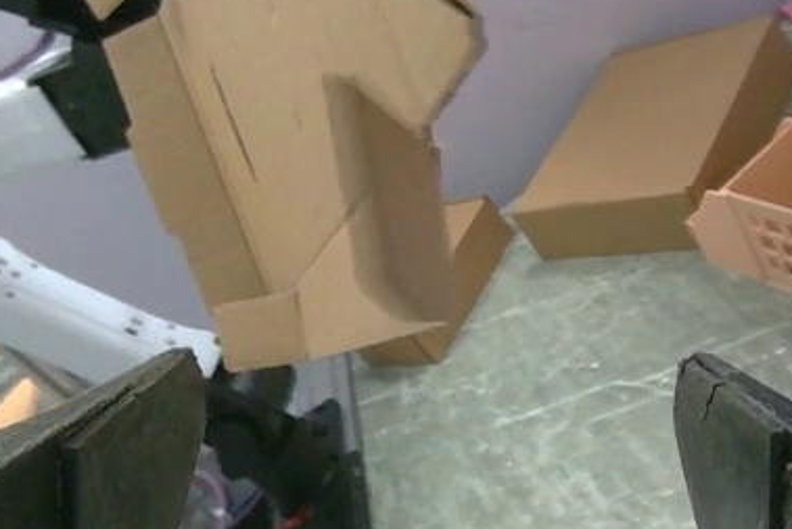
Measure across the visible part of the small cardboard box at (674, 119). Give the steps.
Real size ≈ 27.9 cm
Edge pixels: (578, 256), (742, 24)
Size in the image = √((742 - 578)² + (256 - 24)²) = 284 px
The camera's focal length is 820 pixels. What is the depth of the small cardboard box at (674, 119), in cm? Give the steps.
Distance from the camera = focal length · real size / size in the image = 820 · 27.9 / 284 = 80.6 cm
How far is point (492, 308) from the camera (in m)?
0.779
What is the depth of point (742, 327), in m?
0.588
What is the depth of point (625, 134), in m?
0.756
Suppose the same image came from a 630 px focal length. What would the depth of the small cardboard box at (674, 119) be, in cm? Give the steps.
Distance from the camera = focal length · real size / size in the image = 630 · 27.9 / 284 = 61.9 cm
